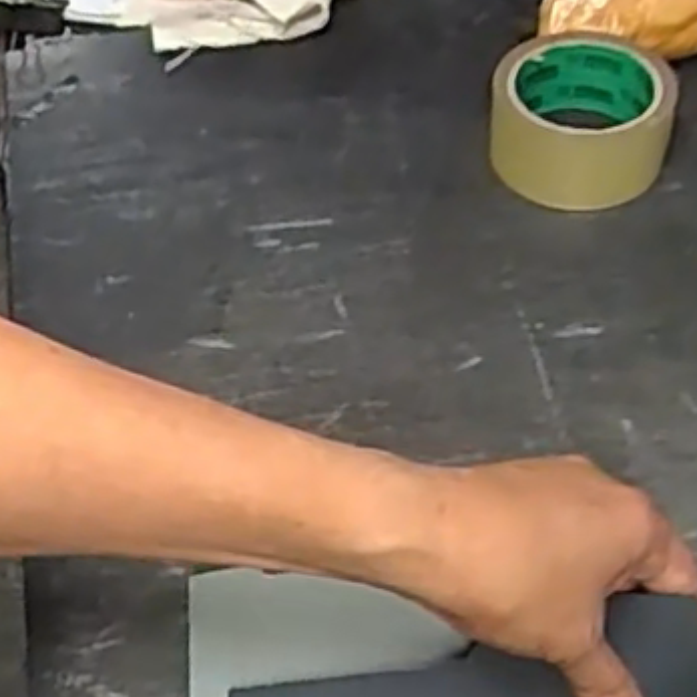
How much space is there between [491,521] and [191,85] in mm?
431

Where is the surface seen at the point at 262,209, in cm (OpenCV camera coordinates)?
(-4.8, -7.7, 62.8)

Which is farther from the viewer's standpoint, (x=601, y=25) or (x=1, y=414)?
(x=601, y=25)

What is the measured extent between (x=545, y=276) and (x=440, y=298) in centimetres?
5.6

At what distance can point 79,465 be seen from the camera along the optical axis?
32.9 centimetres

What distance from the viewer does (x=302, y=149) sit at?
25.85 inches

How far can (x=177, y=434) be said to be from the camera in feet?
1.14

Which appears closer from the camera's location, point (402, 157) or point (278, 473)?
point (278, 473)

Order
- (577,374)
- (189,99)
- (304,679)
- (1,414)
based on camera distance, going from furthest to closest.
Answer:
1. (189,99)
2. (577,374)
3. (304,679)
4. (1,414)

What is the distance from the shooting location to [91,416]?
1.109ft

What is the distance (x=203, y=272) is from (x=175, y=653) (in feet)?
0.71

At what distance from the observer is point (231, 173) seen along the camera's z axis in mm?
647

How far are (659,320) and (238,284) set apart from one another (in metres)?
0.22

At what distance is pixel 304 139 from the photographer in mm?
664

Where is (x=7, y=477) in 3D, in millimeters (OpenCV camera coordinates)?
(-99, 37, 324)

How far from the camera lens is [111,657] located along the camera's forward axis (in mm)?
460

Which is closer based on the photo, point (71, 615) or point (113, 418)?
point (113, 418)

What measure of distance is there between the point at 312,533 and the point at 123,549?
0.06 meters

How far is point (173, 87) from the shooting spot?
711mm

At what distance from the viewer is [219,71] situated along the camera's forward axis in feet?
2.36

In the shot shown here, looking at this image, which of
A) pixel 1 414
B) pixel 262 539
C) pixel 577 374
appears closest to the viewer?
pixel 1 414

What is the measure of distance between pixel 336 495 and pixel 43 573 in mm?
190

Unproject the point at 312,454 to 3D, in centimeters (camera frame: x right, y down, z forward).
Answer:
(-1.2, 3.4, 36.0)
